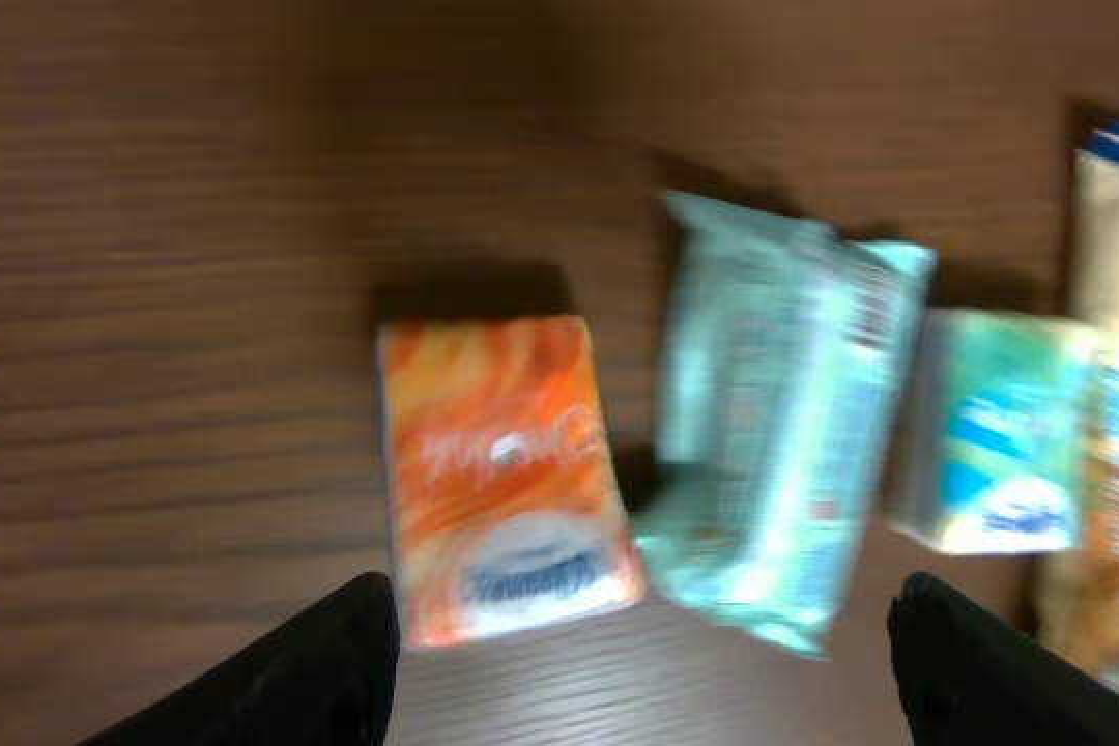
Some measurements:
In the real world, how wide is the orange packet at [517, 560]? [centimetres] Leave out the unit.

5.2

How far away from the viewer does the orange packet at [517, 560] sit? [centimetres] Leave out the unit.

15.4

